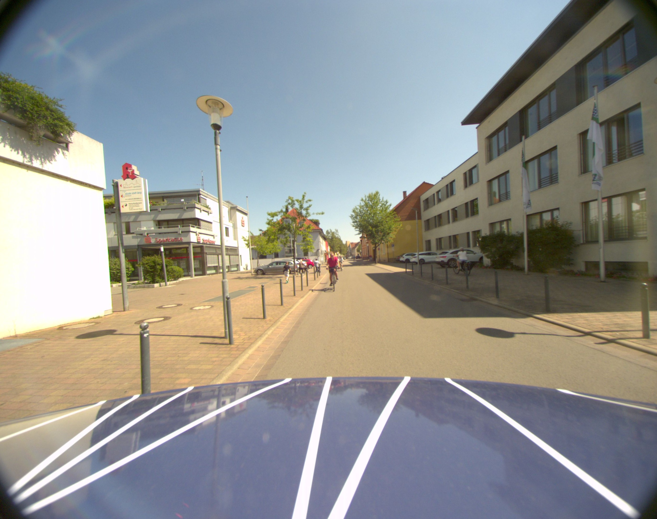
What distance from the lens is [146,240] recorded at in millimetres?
21971

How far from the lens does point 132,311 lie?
328 inches

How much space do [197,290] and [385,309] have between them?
12317 millimetres

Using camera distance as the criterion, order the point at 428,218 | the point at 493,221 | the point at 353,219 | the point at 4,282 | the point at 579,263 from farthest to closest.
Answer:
the point at 353,219, the point at 428,218, the point at 493,221, the point at 579,263, the point at 4,282

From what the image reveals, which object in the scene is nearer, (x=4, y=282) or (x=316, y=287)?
(x=4, y=282)

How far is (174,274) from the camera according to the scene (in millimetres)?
19563

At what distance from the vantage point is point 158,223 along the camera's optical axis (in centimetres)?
2474

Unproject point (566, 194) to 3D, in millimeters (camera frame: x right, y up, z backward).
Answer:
(11958, 3396, -11646)

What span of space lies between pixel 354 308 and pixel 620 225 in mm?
12289

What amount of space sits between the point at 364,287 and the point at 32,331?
11.2 m

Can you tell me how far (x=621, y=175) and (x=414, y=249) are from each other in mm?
30164

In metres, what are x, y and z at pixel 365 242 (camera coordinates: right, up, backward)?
(10.86, 5.81, -70.27)

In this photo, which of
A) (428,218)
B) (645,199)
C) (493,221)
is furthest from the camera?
(428,218)

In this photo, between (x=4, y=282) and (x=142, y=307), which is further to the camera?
(x=142, y=307)

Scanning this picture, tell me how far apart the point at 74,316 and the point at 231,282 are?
40.3 ft

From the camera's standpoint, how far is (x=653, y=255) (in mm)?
8522

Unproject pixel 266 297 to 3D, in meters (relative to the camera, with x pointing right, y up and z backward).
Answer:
(-2.82, -1.60, -10.33)

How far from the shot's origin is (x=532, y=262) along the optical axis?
12040 mm

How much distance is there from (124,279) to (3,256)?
2.79 meters

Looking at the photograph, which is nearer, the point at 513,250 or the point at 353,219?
the point at 513,250

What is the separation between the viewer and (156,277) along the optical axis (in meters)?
17.6

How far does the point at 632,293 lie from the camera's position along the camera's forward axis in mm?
7178

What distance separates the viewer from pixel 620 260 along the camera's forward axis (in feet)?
31.3
